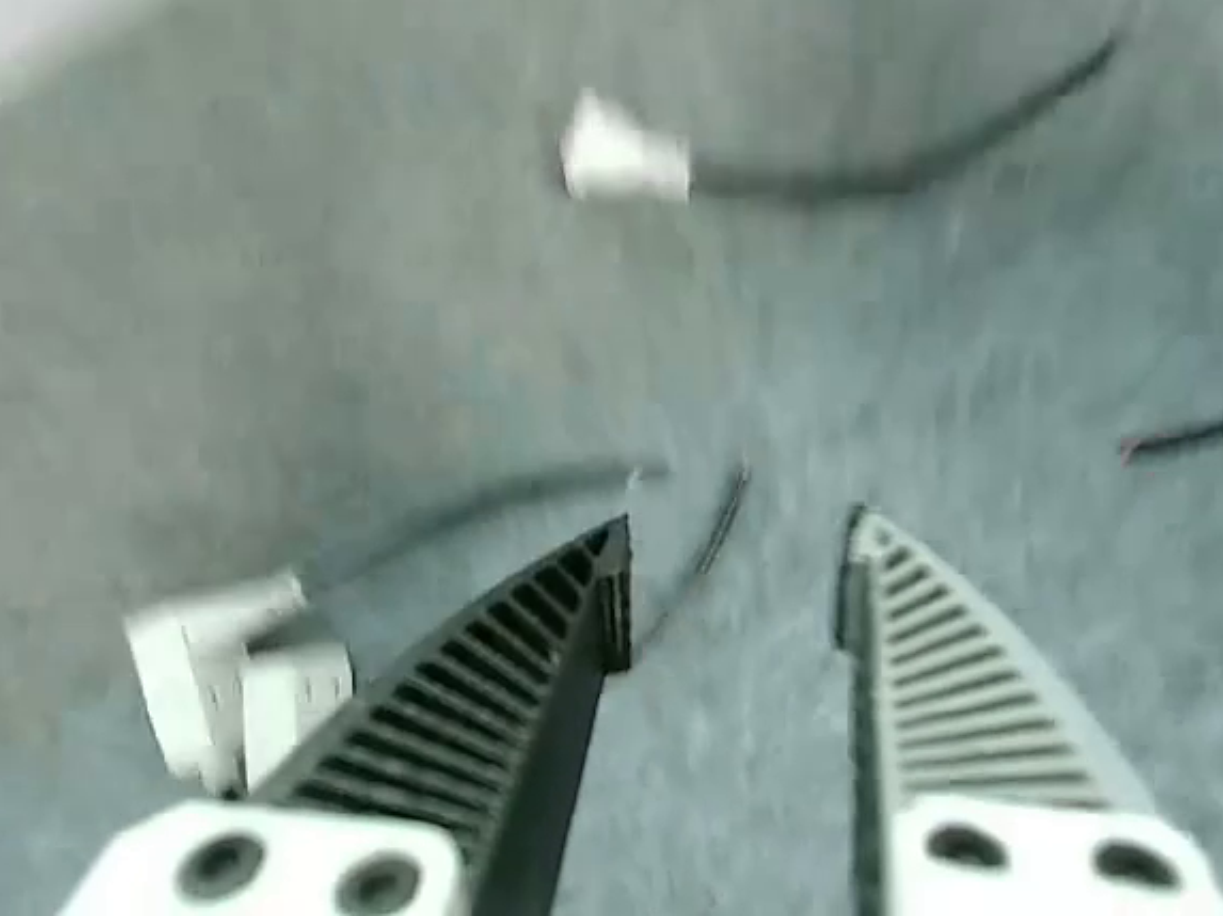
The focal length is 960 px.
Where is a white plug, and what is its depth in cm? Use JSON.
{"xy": [613, 156], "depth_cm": 30.1}
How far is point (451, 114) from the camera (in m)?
0.329
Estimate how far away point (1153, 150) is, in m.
0.251
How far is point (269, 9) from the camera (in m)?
0.363
